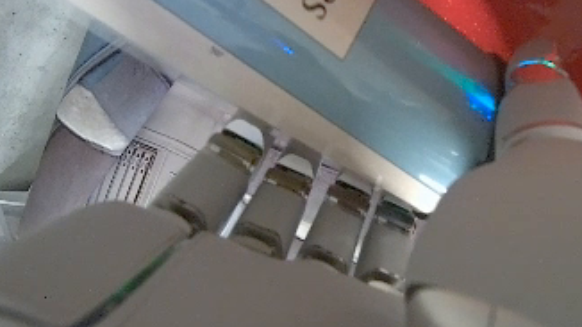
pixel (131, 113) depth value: 64.1 cm.
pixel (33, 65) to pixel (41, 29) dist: 5.1 cm.
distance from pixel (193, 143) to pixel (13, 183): 29.5 cm.
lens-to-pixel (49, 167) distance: 65.1 cm.
